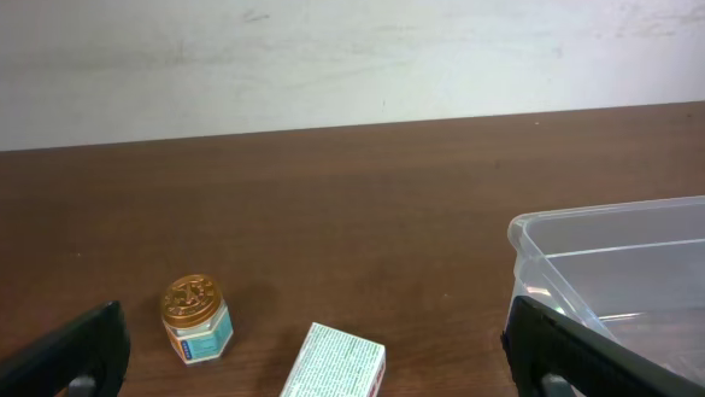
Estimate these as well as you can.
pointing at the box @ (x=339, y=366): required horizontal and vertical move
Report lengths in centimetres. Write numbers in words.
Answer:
One centimetre to the right, thirteen centimetres down
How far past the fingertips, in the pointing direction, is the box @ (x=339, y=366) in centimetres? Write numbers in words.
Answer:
Nine centimetres
